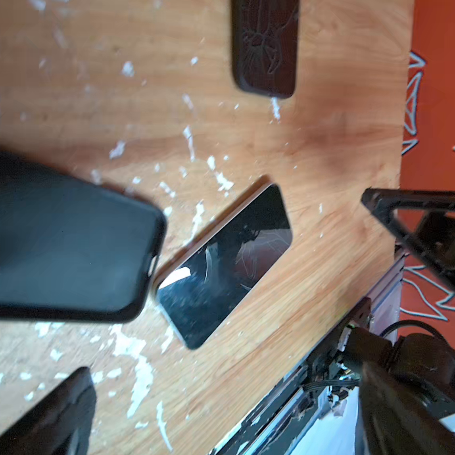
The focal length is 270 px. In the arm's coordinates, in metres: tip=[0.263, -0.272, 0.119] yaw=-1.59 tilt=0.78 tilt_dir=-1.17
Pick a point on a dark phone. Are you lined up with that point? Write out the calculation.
Dark phone: at (265, 20)
Going straight down, the gripper lands at: (111, 291)
Offset right in the image ≈ 0.130 m
Offset up in the image ≈ 0.182 m
Image right, in the arm's axes = (cos(yaw), sin(yaw)) = (cos(-1.59), sin(-1.59)) = (-0.019, -1.000)
Image up, in the arm's axes = (-sin(yaw), cos(yaw)) = (1.000, -0.019)
Move = offset right × image right + offset up × image up = 0.130 × (-0.019, -1.000) + 0.182 × (1.000, -0.019) = (0.180, -0.133) m
New position = tip + move = (0.263, -0.272) + (0.180, -0.133) = (0.443, -0.405) m
Length of the move = √(0.180² + (-0.133)²) = 0.224 m
Lined up (within 0.02 m)? 0.224 ≥ 0.02, so no
